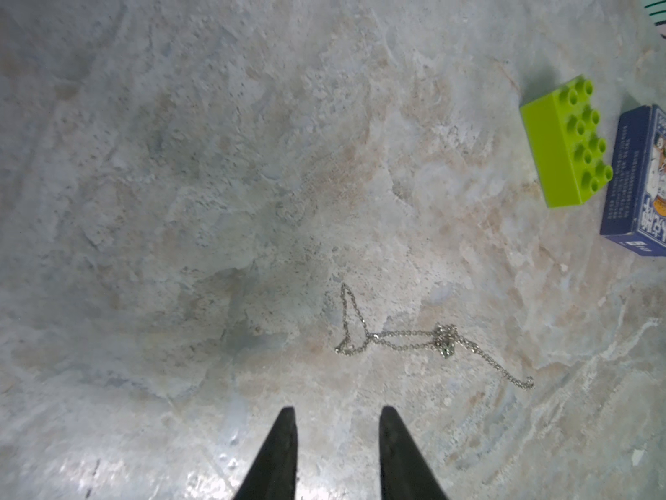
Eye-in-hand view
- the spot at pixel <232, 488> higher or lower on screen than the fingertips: Lower
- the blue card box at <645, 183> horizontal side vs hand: Right
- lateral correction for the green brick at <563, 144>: Right by 13 centimetres
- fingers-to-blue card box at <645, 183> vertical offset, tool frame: Up by 4 centimetres
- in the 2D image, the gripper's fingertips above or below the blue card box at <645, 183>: Below
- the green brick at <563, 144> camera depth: 16 centimetres
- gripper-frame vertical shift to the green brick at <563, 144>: Up by 7 centimetres
